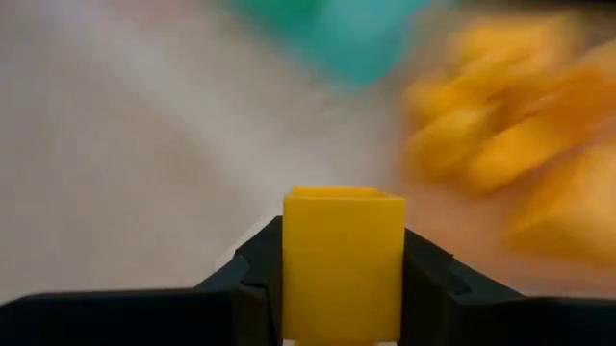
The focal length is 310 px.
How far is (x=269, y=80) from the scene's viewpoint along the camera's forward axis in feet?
0.964

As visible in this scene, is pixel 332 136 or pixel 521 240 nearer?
pixel 521 240

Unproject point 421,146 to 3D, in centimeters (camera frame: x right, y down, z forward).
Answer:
(8.4, -2.1, 23.3)

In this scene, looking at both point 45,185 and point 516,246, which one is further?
point 45,185

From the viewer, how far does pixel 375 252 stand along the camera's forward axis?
7.9cm

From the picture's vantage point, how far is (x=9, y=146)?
271 mm

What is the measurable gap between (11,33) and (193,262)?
1.122 feet

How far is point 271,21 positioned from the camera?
31.1 cm

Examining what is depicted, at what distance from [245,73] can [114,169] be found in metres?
0.144

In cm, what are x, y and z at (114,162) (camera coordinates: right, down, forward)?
(-16.6, -0.9, 26.1)

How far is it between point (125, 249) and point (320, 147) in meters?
0.169

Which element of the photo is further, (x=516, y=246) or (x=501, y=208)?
(x=501, y=208)

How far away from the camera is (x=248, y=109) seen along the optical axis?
0.280m

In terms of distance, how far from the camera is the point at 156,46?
0.319 m

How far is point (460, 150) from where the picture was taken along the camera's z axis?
0.709ft

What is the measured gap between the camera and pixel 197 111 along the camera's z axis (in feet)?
0.924

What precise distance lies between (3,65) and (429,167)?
0.423 m

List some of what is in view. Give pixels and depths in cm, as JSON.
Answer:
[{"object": "single yellow block", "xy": [343, 259], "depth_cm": 7.9}]
